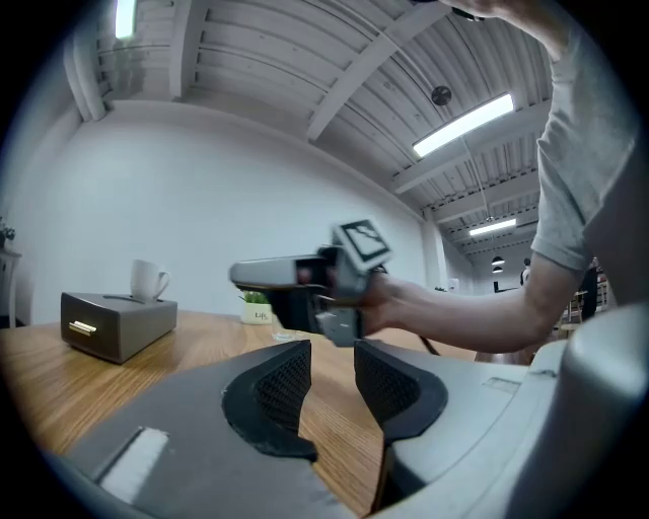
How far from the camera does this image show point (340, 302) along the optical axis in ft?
0.481

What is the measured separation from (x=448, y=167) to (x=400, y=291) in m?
2.647

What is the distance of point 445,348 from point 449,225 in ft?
14.619

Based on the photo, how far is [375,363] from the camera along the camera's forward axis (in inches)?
3.08

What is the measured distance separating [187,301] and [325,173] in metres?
1.830

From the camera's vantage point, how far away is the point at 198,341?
0.246 metres

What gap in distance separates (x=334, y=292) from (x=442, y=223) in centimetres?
440.3

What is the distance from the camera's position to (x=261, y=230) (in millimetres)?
1210

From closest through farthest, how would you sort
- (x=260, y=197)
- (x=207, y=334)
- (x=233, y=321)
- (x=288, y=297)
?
(x=288, y=297), (x=207, y=334), (x=233, y=321), (x=260, y=197)

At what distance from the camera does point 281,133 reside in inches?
54.17

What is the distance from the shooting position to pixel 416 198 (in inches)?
111.26

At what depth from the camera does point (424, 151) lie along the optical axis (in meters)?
1.340

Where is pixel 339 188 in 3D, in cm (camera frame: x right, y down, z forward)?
(15.0, -87.7, 175.3)

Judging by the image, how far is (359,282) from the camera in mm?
147

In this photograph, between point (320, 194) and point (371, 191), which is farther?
point (371, 191)

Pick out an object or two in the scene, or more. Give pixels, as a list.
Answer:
- box (113, 322)

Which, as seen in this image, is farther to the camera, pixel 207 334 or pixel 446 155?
pixel 446 155

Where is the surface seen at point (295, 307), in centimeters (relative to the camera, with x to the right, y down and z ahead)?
(-4.0, 6.2, 19.2)
